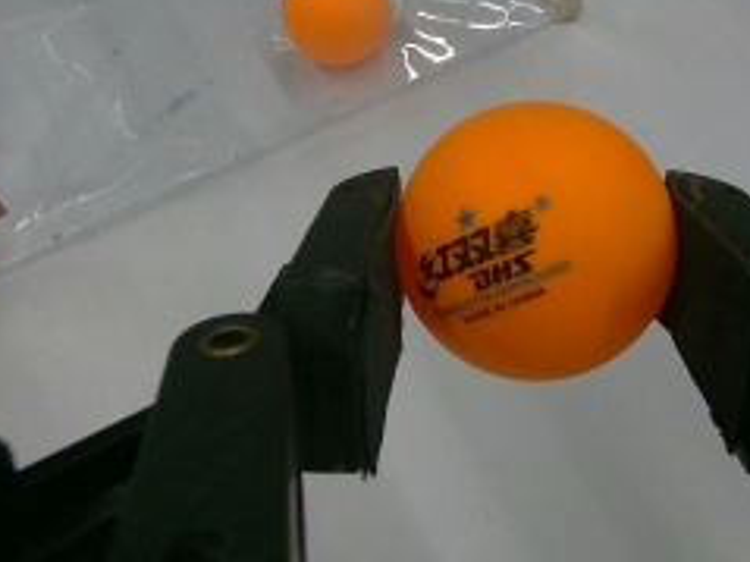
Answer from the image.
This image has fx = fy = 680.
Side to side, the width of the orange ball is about 3.2 cm.
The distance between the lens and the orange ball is 6.8 cm.
